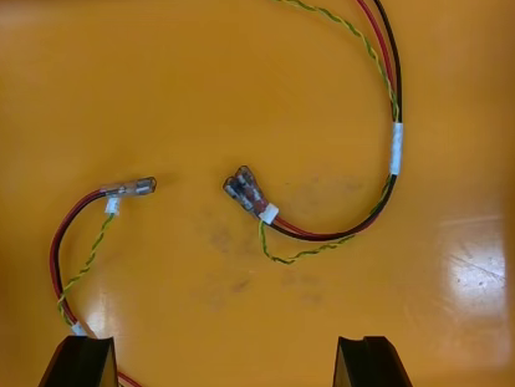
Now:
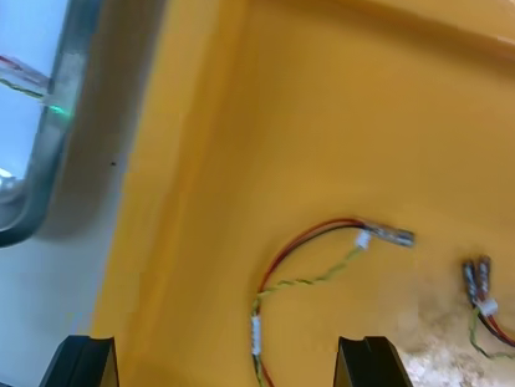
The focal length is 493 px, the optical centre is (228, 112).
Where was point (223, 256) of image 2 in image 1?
[8, 279]
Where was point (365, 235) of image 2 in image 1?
[112, 200]
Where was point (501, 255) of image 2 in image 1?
[260, 157]
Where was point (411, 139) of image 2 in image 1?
[103, 84]
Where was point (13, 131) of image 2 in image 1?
out of view
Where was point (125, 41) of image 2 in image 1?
out of view
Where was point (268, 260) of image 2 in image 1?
[49, 264]
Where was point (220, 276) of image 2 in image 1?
[18, 299]
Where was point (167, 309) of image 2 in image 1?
out of view
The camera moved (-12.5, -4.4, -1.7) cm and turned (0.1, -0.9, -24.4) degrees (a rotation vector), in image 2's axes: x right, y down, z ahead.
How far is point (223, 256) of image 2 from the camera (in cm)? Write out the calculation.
Match in image 1: (8, 279)
Lens distortion: small
With the camera's turn undone = (8, 279) rotated by (-0.1, 0.9, 24.4) degrees = (-32, 175)
Disparity in x = -32 - 223 = -255 px
Pixels from centre = -32 - 228 = -260 px
Depth = (focal length * move right - pixels from centre * move ahead) / disparity = (493 * (-12.5) - (-260) * (-1.7)) / (-255) = (-6162.5 - 442) / (-255) = -6604.5 / (-255) = 25.9 cm
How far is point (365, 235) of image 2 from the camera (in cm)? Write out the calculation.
Match in image 1: (112, 200)
Lens distortion: small
With the camera's turn undone = (112, 200) rotated by (-0.1, 0.9, 24.4) degrees = (94, 147)
Disparity in x = 94 - 365 = -271 px
Pixels from centre = 94 - 228 = -134 px
Depth = (focal length * move right - pixels from centre * move ahead) / disparity = (493 * (-12.5) - (-134) * (-1.7)) / (-271) = (-6162.5 - 227.8) / (-271) = -6390.3 / (-271) = 23.6 cm
